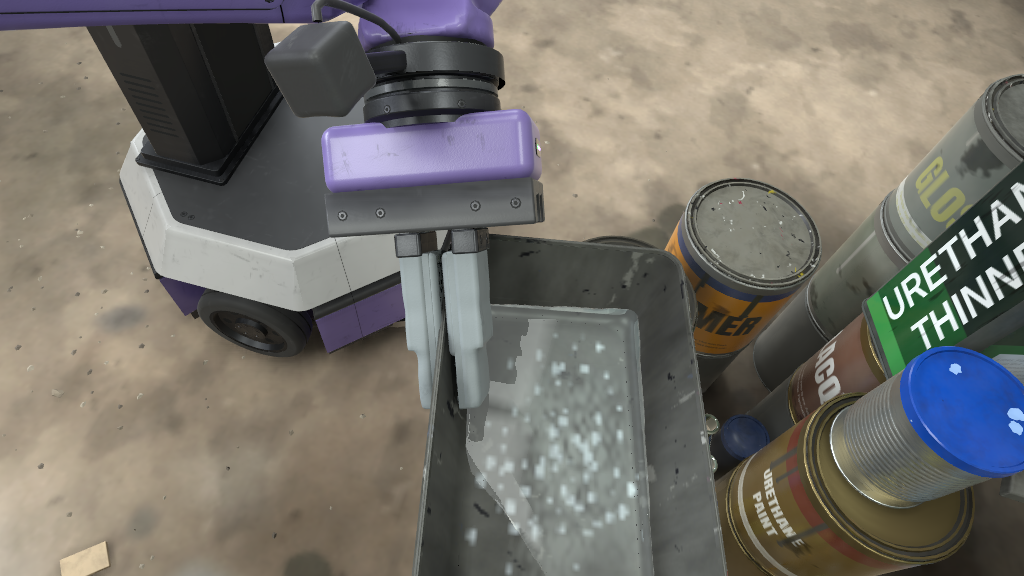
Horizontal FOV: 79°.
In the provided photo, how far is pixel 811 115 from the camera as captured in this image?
1.416 meters

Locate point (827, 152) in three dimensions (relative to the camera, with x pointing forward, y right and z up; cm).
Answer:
(135.6, 68.8, 29.6)

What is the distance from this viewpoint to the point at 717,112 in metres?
1.393

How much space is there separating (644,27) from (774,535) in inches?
49.78

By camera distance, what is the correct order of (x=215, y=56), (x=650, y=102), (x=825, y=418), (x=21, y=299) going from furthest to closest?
(x=650, y=102)
(x=21, y=299)
(x=215, y=56)
(x=825, y=418)

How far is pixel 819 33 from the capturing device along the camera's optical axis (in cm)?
158.7

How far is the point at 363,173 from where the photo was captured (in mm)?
275

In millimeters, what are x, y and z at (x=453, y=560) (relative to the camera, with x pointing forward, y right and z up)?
(282, -27, -124)

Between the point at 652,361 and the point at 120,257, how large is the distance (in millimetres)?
1047

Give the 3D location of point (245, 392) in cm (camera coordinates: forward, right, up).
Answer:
(95.7, -41.0, -16.1)

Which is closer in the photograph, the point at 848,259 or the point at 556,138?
the point at 848,259

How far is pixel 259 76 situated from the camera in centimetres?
88.6

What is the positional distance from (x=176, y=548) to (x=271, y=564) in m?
0.129

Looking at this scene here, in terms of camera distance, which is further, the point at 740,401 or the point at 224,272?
the point at 740,401

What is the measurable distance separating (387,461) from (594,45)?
1.074 meters

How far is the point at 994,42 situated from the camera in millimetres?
1635

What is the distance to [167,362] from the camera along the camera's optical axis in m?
0.971

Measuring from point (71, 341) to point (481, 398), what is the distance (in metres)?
0.960

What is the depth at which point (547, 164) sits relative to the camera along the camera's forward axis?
1.264 meters

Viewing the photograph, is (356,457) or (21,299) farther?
(21,299)

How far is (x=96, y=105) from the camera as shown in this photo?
1.240 m

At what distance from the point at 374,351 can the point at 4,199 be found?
0.731 metres

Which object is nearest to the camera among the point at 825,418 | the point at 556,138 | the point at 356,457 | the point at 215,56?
the point at 825,418
